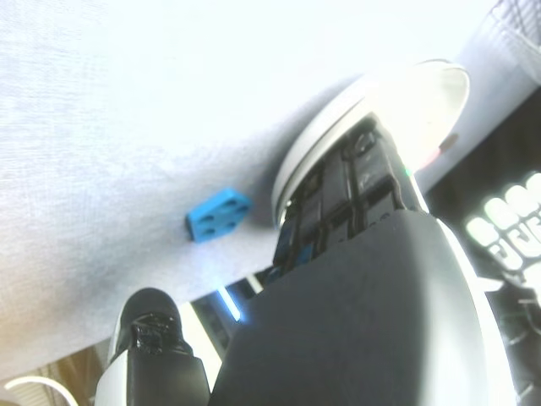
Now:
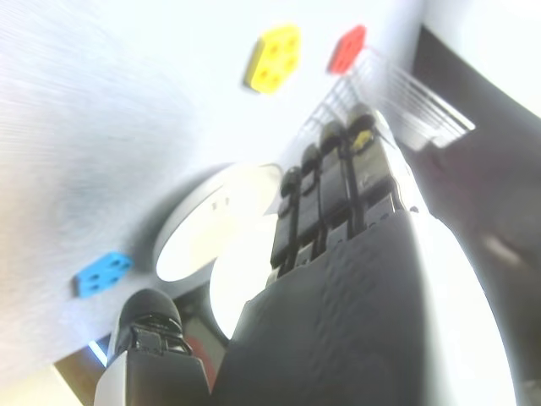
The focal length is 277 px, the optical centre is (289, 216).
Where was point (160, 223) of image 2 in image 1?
[281, 157]
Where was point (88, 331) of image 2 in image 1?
[211, 278]
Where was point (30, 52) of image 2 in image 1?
out of view
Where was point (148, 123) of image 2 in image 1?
out of view
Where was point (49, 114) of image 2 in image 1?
out of view
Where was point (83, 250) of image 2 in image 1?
[191, 182]
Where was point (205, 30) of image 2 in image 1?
out of view
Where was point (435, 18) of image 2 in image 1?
out of view
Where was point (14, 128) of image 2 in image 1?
out of view
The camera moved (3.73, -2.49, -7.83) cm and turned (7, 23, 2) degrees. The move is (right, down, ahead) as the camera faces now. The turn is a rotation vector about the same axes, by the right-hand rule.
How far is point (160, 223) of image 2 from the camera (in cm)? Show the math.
In image 1: (281, 157)
Lens distortion: small
Without the rotation = (281, 157) rotated by (-7, -23, -2) degrees = (161, 190)
Disparity in y = 190 - 223 = -33 px
Pixels from centre = 190 - 216 = -26 px
Depth = (focal length * move down - pixels from centre * move ahead) / disparity = (277 * (-2.49) - (-26) * (-7.83)) / (-33) = (-689.73 - 203.58) / (-33) = -893.31 / (-33) = 27.1 cm
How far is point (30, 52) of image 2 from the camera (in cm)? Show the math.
In image 1: out of view, so can't triangulate
Depth ~ 11.0 cm
